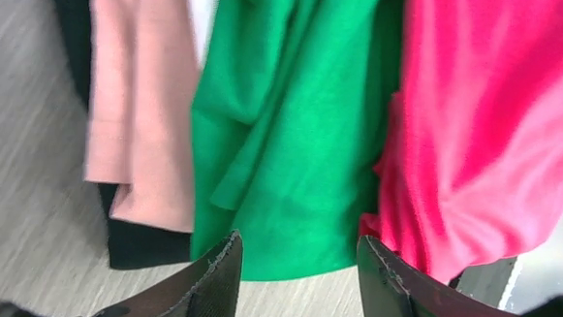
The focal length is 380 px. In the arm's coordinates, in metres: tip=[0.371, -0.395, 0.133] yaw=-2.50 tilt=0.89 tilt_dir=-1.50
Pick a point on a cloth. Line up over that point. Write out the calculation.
Cloth: at (505, 101)
Where the gripper would land: (277, 227)
Offset right in the image ≈ 0.096 m
Offset up in the image ≈ 0.055 m
Image right, in the arm's axes = (cos(yaw), sin(yaw)) = (cos(-2.50), sin(-2.50)) = (-0.801, -0.598)
Image up, in the arm's axes = (-sin(yaw), cos(yaw)) = (0.598, -0.801)
Move = offset right × image right + offset up × image up = 0.096 × (-0.801, -0.598) + 0.055 × (0.598, -0.801) = (-0.044, -0.101) m
New position = tip + move = (0.371, -0.395) + (-0.044, -0.101) = (0.327, -0.496) m
Distance to move = √((-0.044)² + (-0.101)²) = 0.110 m
Lined up to begin with (within 0.02 m)? 0.110 ≥ 0.02, so no
